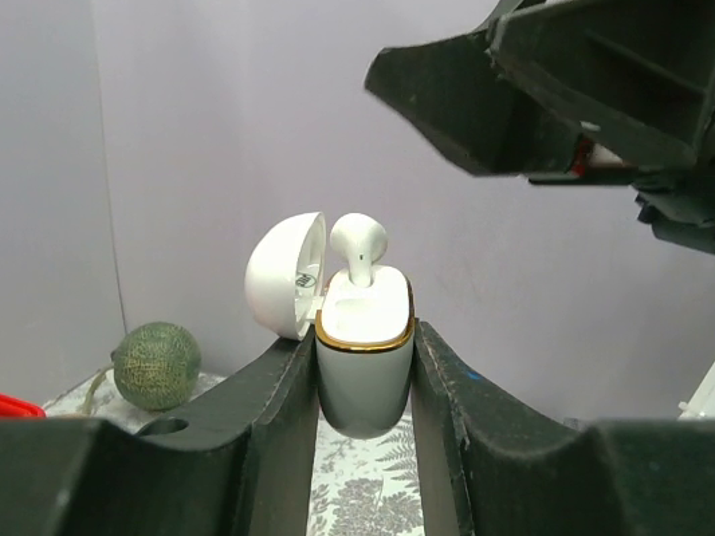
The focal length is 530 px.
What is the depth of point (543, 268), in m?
0.704
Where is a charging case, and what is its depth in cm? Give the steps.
Location: (364, 324)
Opposite edges: (278, 224), (405, 404)
Apparent size = √((405 - 278)² + (404 - 224)²) = 220 px
True size ≈ 5.3 cm
Distance from the camera = focal length × true size / apparent size = 530 × 5.3 / 220 = 12.8 cm
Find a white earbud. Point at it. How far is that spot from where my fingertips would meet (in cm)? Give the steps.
Where the fingertips would meet: pixel (365, 329), depth ≈ 14.9 cm
White earbud: pixel (358, 237), depth ≈ 15.0 cm
Forward = object depth - fingertip depth = 15.0 - 14.9 = 0.1 cm
Right of the fingertips ≈ -0.2 cm
Down from the fingertips ≈ -2.6 cm
Distance = √(forward² + right² + down²) = √(0.1² + (-0.2)² + (-2.6)²) = 2.6 cm
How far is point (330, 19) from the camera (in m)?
0.673
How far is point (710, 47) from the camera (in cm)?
17.0
